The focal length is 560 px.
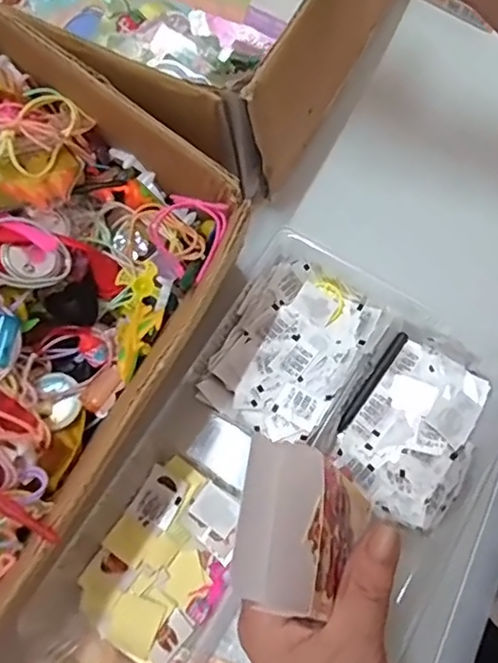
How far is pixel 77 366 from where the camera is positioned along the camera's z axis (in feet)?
1.166

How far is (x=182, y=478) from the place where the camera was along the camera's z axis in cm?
41.0

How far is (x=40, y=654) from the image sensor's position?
41.2 cm

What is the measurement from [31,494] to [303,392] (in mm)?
183

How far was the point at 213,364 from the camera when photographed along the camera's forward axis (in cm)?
41.8

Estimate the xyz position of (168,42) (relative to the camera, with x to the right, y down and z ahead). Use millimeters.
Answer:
(-62, -235, 441)

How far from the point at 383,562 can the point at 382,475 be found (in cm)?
14.1

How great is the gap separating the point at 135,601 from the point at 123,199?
26.7 centimetres

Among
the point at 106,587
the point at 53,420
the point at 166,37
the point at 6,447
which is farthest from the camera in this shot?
the point at 166,37

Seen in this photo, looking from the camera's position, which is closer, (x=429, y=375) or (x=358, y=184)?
(x=429, y=375)

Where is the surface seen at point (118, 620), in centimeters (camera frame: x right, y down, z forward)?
(-8.2, 18.7, 39.7)

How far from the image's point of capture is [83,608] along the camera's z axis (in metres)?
0.413

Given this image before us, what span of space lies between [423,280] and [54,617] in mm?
379

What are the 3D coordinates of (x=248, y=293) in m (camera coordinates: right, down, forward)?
(0.002, -0.030, 0.403)

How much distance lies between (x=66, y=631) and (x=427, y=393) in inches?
11.70

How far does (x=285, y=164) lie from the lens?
421 millimetres

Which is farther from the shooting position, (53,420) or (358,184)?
(358,184)

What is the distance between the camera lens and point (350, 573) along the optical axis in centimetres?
25.7

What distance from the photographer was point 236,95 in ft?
1.074

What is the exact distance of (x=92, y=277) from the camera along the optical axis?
1.155 ft

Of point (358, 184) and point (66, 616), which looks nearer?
point (66, 616)

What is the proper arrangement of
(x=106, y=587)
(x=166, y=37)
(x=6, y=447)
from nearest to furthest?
(x=6, y=447) < (x=106, y=587) < (x=166, y=37)

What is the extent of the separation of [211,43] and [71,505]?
367 mm
